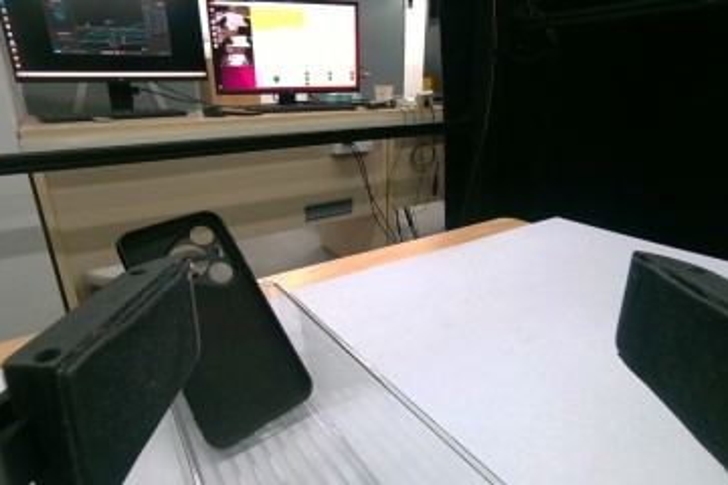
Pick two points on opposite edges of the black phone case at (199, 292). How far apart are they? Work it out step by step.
Physical size ≈ 16.2 cm
Opposite edges: (164, 223), (264, 422)
Size in the image = √((264 - 164)² + (422 - 223)²) = 223 px
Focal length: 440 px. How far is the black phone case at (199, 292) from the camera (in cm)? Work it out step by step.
Depth = focal length × physical size / size in the image = 440 × 16.2 / 223 = 32.0 cm
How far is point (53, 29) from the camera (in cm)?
142.6
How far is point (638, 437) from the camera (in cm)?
28.2
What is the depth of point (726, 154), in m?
1.06
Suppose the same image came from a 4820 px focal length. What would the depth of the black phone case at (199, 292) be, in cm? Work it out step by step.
Depth = focal length × physical size / size in the image = 4820 × 16.2 / 223 = 350.2 cm
